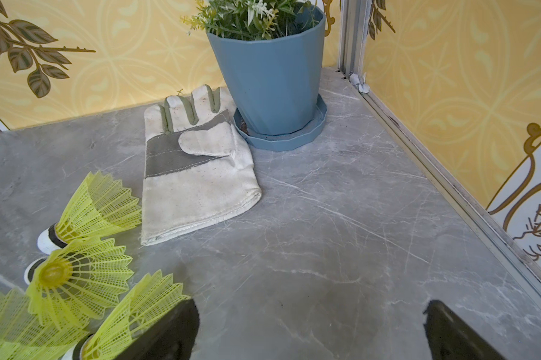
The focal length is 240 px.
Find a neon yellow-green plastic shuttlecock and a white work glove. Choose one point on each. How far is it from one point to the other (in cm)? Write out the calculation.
Neon yellow-green plastic shuttlecock: at (155, 295), depth ≈ 18.3 cm
White work glove: at (200, 188), depth ≈ 28.2 cm
Offset across the image ≈ 7.3 cm
Depth offset = 28.2 - 18.3 = 9.9 cm
Straight-line distance = sqrt(offset across the image^2 + depth offset^2) = sqrt(7.3^2 + 9.9^2) = 12.3 cm
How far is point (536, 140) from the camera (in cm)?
24.6
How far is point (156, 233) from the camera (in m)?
0.242
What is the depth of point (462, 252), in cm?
23.4
